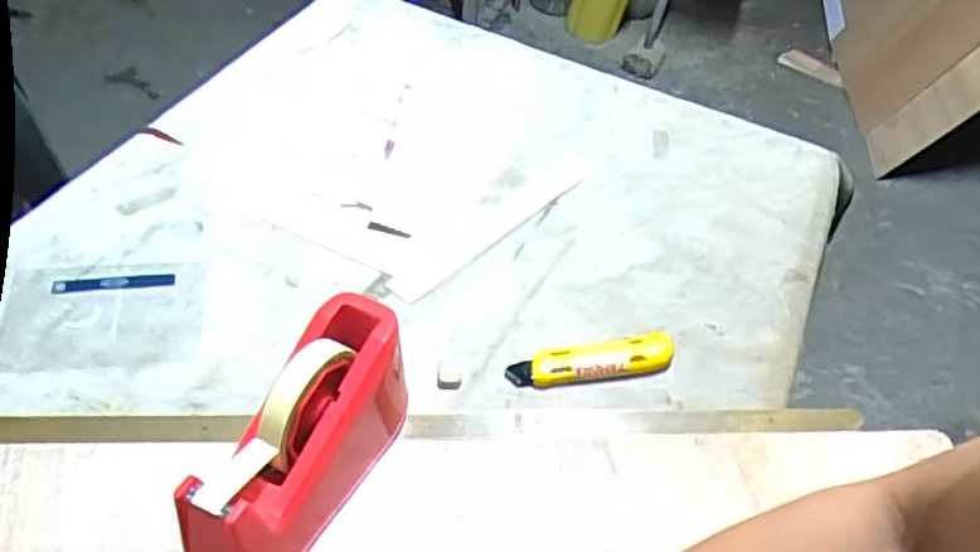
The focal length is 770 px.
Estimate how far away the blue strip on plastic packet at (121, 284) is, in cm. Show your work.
Edges: (51, 287), (175, 279)
Actual span across the view ≈ 11.0 cm
Span in the image = √((175 - 51)² + (287 - 279)²) = 124 px
Depth = focal length · actual span / span in the image = 770 · 11.0 / 124 = 68.3 cm
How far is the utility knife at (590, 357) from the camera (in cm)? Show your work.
Edges: (504, 376), (674, 348)
Actual span across the view ≈ 15.1 cm
Span in the image = √((674 - 504)² + (376 - 348)²) = 172 px
Depth = focal length · actual span / span in the image = 770 · 15.1 / 172 = 67.6 cm
